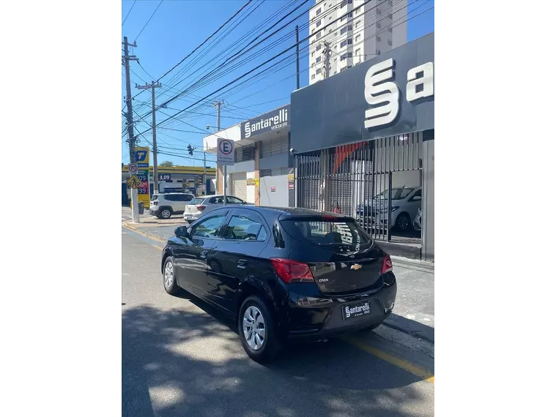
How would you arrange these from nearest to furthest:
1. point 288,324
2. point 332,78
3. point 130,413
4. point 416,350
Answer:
point 130,413
point 288,324
point 416,350
point 332,78

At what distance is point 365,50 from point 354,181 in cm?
5305

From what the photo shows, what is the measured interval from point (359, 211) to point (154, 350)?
7369 mm

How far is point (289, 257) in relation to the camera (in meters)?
3.38

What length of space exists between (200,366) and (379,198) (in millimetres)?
7178

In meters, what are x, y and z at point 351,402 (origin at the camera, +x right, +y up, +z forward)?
(0.61, -1.63, 2.90)

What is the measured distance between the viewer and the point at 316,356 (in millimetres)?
3711

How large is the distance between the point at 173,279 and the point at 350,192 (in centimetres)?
632

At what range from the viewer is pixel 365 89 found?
30.9 feet

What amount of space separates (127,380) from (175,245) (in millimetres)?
2634

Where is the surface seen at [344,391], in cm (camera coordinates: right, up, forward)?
(59, -162, 306)

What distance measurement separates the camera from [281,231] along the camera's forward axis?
12.0 feet

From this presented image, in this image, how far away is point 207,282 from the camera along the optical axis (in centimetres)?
447

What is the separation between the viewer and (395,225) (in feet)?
37.5

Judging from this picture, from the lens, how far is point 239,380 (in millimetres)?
3170

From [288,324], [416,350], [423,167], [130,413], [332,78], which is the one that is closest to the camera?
[130,413]

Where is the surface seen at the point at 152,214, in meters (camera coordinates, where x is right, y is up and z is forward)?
(-7.83, -0.39, 21.55)

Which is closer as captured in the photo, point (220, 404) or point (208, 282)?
point (220, 404)

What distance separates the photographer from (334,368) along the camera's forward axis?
3.47m

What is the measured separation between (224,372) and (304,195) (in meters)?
8.69

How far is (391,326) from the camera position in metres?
4.64

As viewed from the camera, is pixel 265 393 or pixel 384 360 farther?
pixel 384 360

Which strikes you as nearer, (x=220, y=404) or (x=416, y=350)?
(x=220, y=404)
